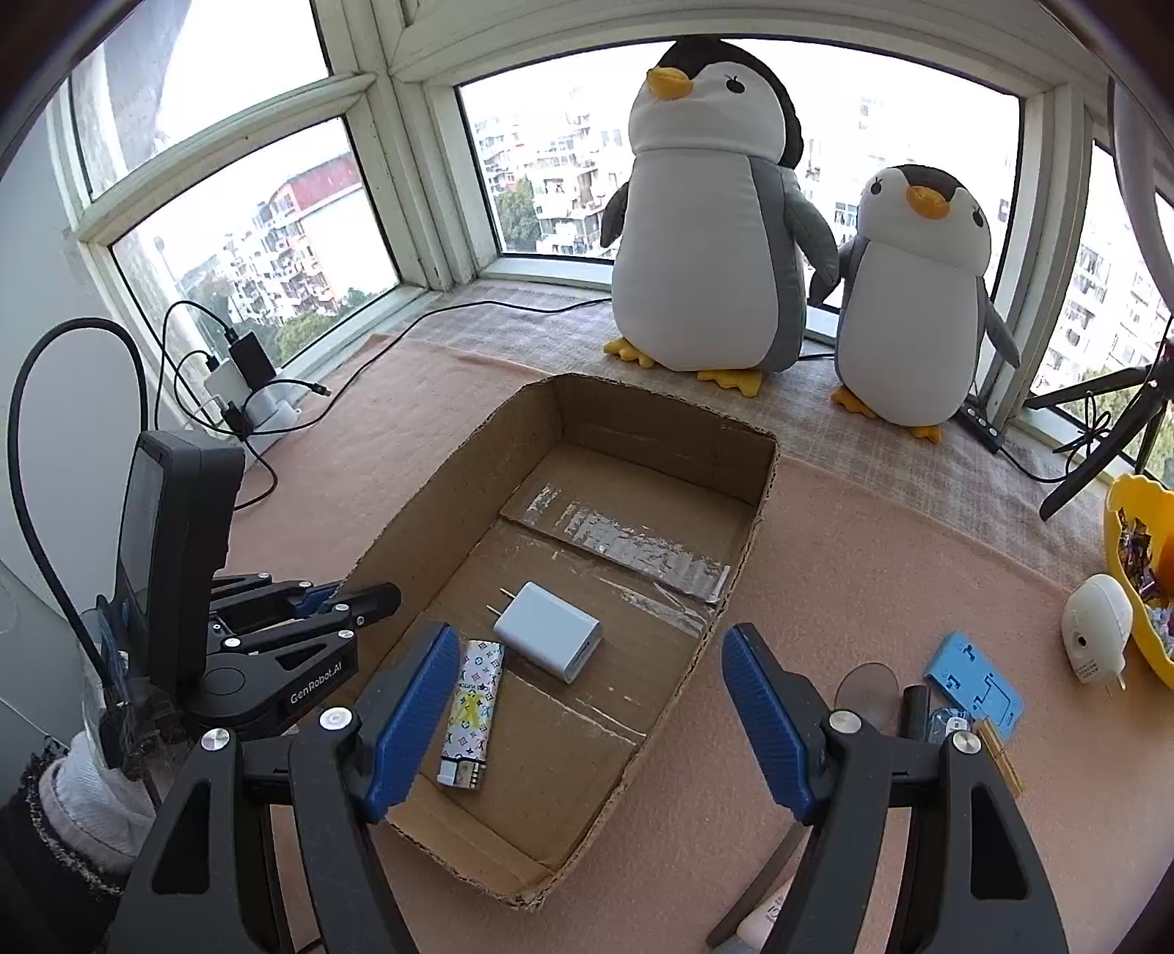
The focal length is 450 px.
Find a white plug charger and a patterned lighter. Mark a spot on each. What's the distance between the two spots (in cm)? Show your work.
White plug charger: at (551, 639), depth ≈ 22.0 cm
Patterned lighter: at (470, 712), depth ≈ 20.8 cm
Difference in the image plane ≈ 5.6 cm
Depth difference = 22.0 − 20.8 = 1.2 cm
Straight-line distance = √(difference in the image plane² + depth difference²) = √(5.6² + 1.2²) = 5.7 cm
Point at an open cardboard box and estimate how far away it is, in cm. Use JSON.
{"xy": [441, 500], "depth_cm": 25.9}
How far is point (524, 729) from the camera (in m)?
0.213
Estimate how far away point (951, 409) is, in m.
0.267
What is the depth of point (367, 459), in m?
0.376
